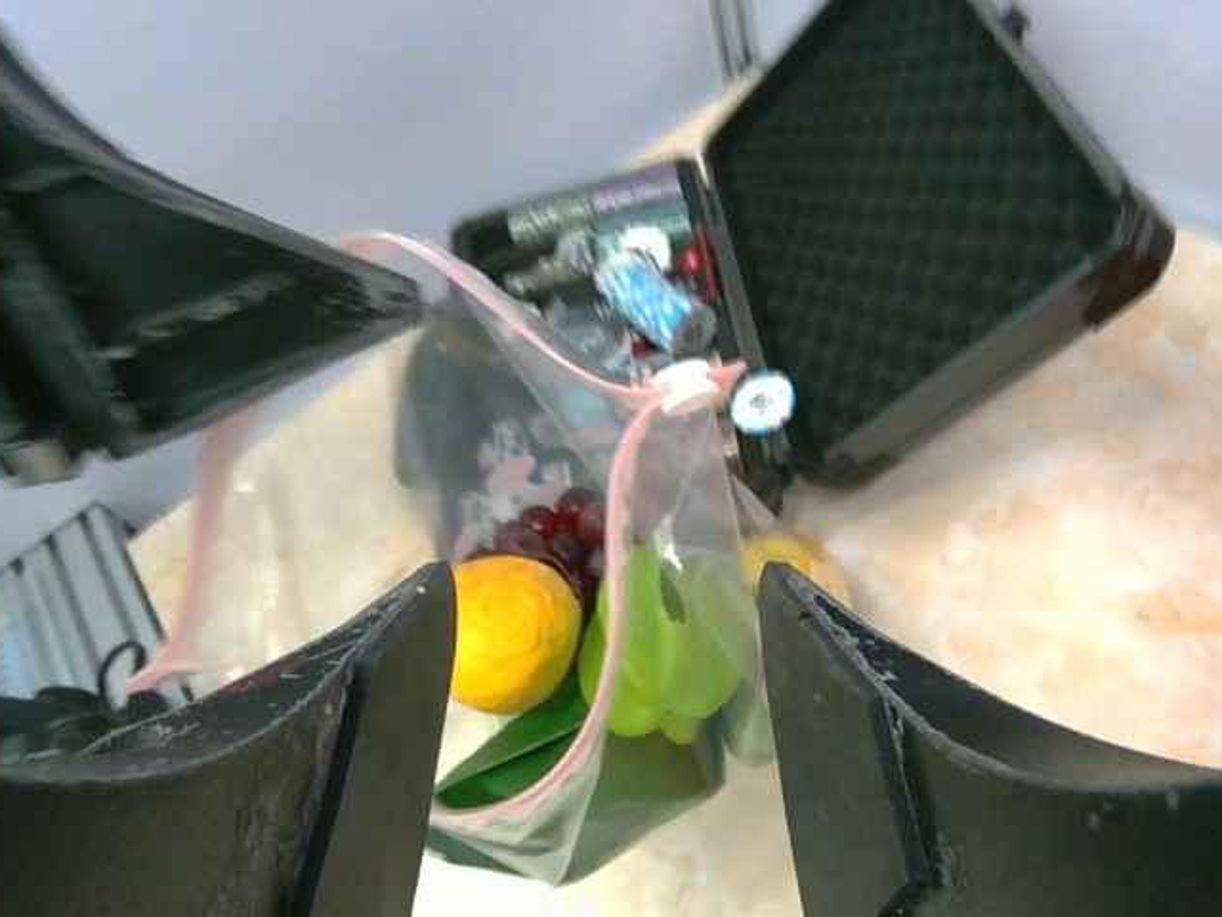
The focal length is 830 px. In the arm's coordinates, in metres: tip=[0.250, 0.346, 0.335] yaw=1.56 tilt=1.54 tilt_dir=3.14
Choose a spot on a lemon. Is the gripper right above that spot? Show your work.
Lemon: pixel (514, 597)
Spot straight below the gripper: (777, 910)
Offset right in the picture ≈ -0.067 m
Offset up in the picture ≈ 0.069 m
Picture right, in the arm's axes = (cos(yaw), sin(yaw)) = (cos(1.56), sin(1.56)) = (0.011, 1.000)
Picture up, in the arm's axes = (-sin(yaw), cos(yaw)) = (-1.000, 0.011)
Move = offset right * picture right + offset up * picture up = -0.067 * (0.011, 1.000) + 0.069 * (-1.000, 0.011) = (-0.070, -0.066) m
New position = tip + move = (0.250, 0.346) + (-0.070, -0.066) = (0.180, 0.280) m
Distance to move = sqrt((-0.070)^2 + (-0.066)^2) = 0.096 m
Lined up (within 0.02 m)? 0.096 >= 0.02, so no
